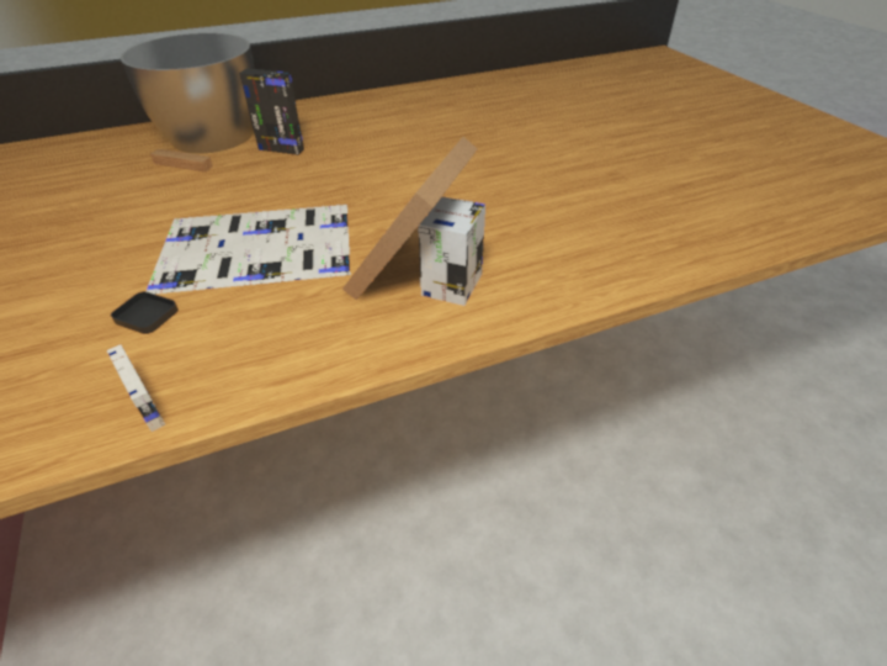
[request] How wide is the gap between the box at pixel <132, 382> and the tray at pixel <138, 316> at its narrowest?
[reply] 82 millimetres
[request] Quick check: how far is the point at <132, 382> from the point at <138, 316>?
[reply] 201 millimetres
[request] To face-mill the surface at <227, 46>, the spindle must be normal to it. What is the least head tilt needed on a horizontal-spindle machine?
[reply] 2°
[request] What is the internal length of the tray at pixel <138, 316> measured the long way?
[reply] 67 millimetres
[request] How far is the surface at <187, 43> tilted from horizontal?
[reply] 89°
